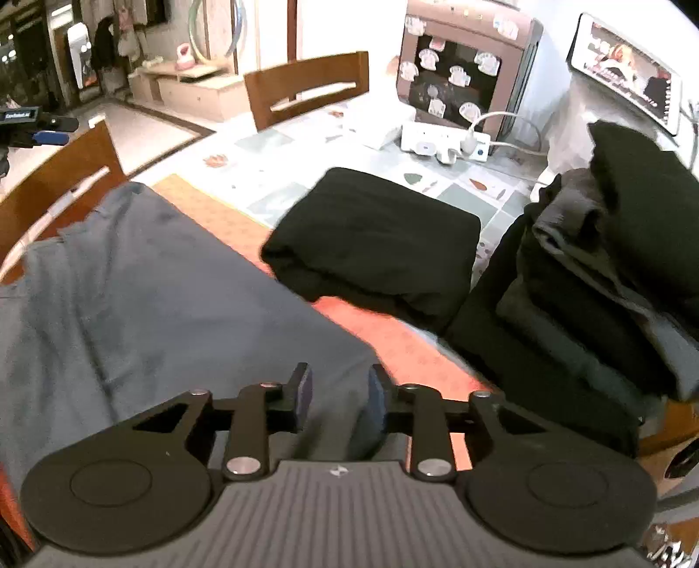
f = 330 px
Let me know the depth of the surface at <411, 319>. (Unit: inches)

13 in

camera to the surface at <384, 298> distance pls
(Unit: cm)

33 cm

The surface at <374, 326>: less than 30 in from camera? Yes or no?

Yes

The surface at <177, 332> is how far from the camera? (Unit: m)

0.31 m

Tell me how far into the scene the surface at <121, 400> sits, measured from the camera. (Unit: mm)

251 mm

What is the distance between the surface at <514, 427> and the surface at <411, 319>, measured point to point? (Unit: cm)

27 cm

